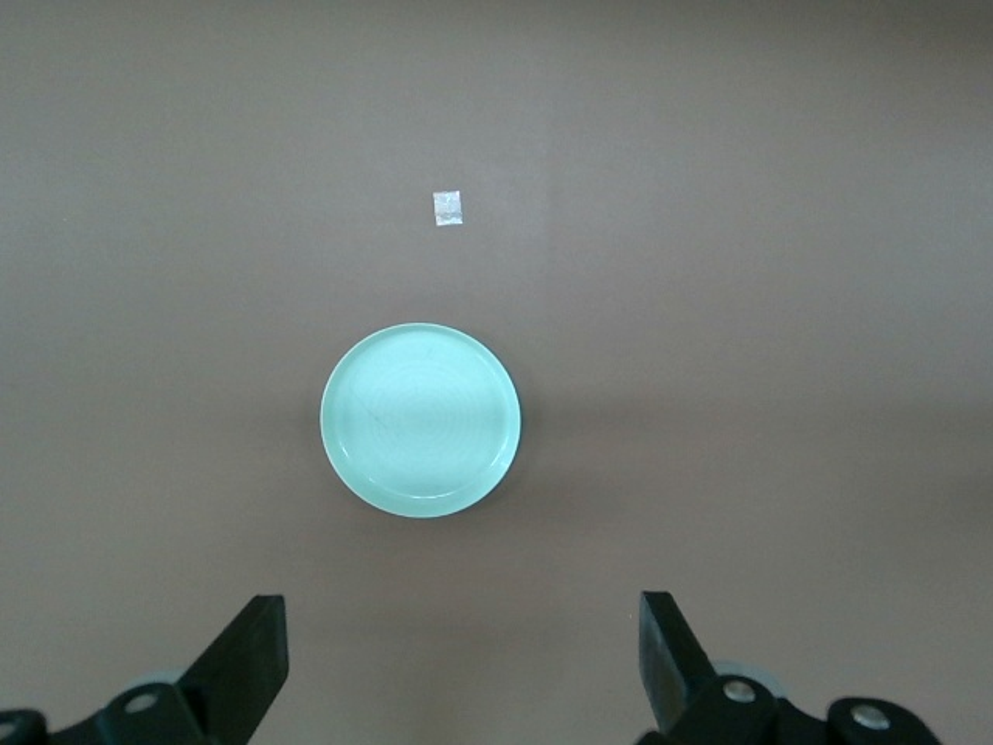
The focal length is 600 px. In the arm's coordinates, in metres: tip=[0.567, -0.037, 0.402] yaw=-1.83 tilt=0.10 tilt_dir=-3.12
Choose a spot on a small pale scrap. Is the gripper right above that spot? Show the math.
Small pale scrap: at (450, 208)
Spot straight below the gripper: (478, 368)
Offset right in the image ≈ -0.021 m
Offset up in the image ≈ 0.146 m
Image right, in the arm's axes = (cos(yaw), sin(yaw)) = (cos(-1.83), sin(-1.83)) = (-0.256, -0.967)
Image up, in the arm's axes = (-sin(yaw), cos(yaw)) = (0.967, -0.256)
Move = offset right × image right + offset up × image up = -0.021 × (-0.256, -0.967) + 0.146 × (0.967, -0.256) = (0.147, -0.017) m
Goal = tip + move = (0.567, -0.037) + (0.147, -0.017) = (0.714, -0.054) m
Length of the move = √(0.147² + (-0.017)²) = 0.148 m
Lined up (within 0.02 m)? 0.148 ≥ 0.02, so no
